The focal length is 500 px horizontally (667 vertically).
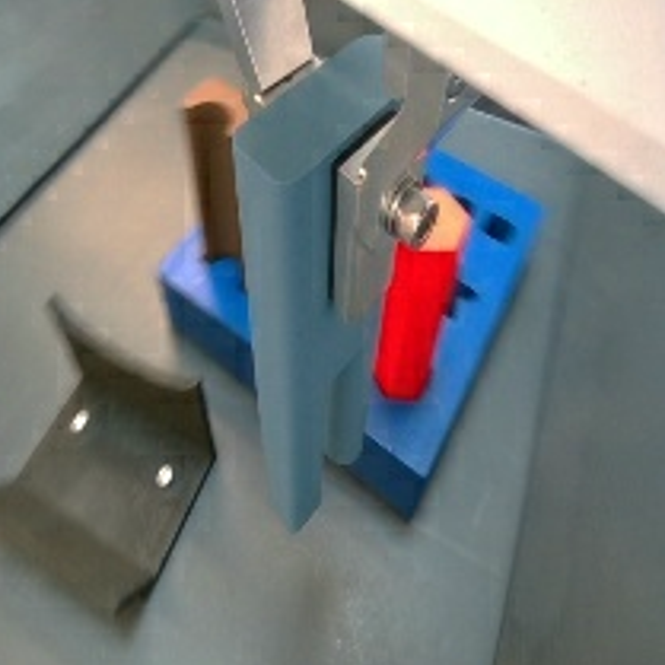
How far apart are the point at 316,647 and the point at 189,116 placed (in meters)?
0.260

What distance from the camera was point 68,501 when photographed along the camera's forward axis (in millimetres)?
327

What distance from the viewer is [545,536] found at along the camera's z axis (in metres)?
0.320

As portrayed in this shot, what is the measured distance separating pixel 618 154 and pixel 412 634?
28.7cm

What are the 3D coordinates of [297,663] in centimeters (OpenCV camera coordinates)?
(-2.1, 15.1, 29.5)

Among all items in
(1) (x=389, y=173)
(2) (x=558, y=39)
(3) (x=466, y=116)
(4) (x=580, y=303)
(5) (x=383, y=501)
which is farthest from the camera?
(3) (x=466, y=116)

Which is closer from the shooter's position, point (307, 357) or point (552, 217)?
point (307, 357)

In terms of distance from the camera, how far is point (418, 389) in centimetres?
32.6

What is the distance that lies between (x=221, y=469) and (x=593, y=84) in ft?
1.060

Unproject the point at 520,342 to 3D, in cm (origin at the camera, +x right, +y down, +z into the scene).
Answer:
(15.6, 0.6, 42.2)

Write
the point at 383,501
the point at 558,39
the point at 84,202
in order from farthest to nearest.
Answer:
the point at 84,202
the point at 383,501
the point at 558,39

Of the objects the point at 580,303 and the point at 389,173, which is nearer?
the point at 389,173

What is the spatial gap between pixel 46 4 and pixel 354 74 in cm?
53.5

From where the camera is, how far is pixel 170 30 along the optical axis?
2.024 feet

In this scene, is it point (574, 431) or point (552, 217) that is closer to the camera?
point (574, 431)

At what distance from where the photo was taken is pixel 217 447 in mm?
361

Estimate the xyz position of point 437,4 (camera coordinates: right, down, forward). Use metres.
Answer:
(0.016, -0.037, 0.076)

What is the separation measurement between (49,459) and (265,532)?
16.1 centimetres

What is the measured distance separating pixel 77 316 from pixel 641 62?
43.2cm

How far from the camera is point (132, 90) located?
1.877 feet

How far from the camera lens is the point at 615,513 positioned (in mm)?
297

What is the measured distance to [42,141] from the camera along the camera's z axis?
49.3 cm

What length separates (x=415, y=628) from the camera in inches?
12.19
